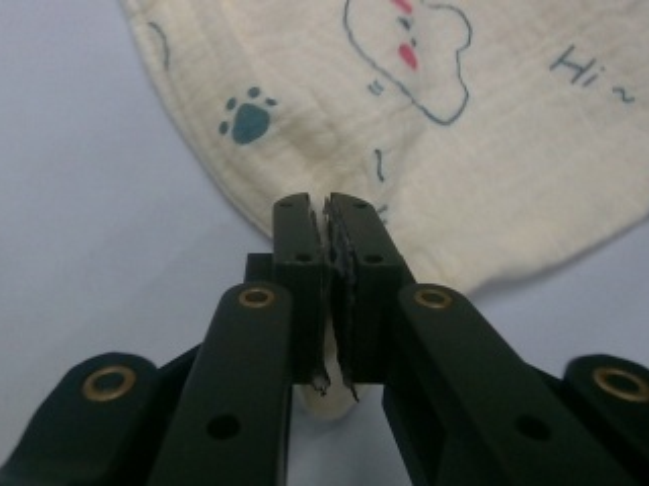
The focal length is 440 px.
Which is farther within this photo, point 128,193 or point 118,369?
point 128,193

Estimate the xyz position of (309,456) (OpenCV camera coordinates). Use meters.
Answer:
(-0.003, 0.047, 0.096)

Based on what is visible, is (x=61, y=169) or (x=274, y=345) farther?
(x=61, y=169)

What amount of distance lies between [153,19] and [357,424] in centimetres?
12.5

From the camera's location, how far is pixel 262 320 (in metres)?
0.07

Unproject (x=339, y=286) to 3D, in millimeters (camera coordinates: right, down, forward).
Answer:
(3, 9, 92)

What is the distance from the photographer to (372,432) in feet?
0.31

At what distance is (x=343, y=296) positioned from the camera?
0.09 meters

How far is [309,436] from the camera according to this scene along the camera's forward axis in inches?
3.71

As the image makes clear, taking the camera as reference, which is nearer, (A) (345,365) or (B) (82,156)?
(A) (345,365)

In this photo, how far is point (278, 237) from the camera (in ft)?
0.30

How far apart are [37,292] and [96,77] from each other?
0.07 m

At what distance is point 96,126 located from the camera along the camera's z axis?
0.389 ft

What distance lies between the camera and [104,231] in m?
0.11

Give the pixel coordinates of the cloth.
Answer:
(469, 130)

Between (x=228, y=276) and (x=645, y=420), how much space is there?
75mm

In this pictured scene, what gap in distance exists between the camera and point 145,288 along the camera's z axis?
0.10 metres

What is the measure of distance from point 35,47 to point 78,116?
30 mm
